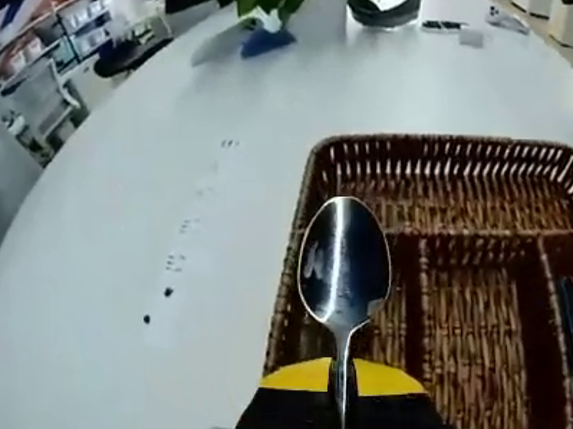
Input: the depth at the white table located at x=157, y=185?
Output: 36.9 cm
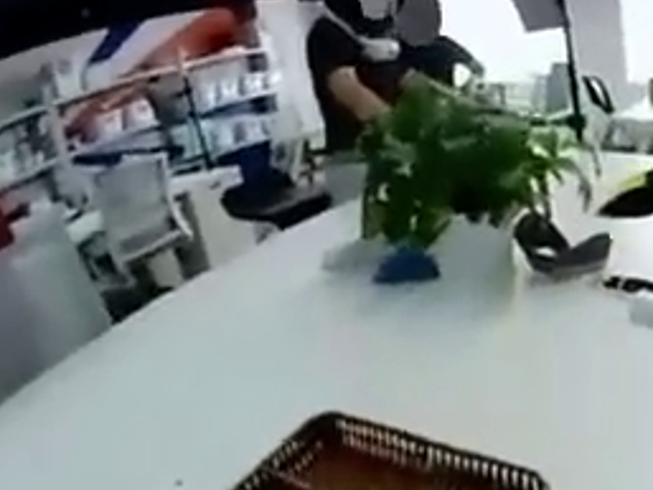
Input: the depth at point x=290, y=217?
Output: 198.0 cm
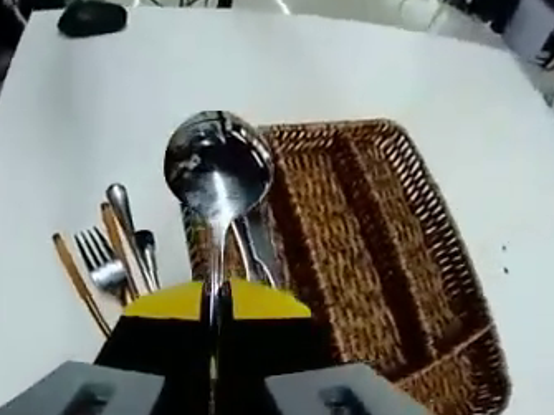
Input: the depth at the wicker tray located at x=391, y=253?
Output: 31.7 cm
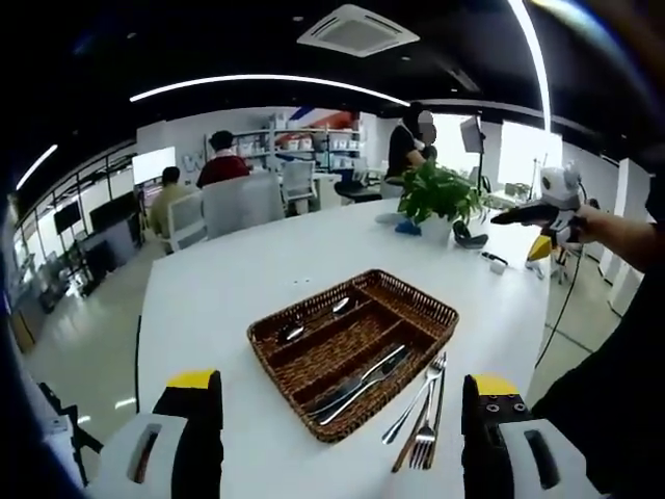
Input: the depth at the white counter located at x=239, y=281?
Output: 59.4 cm
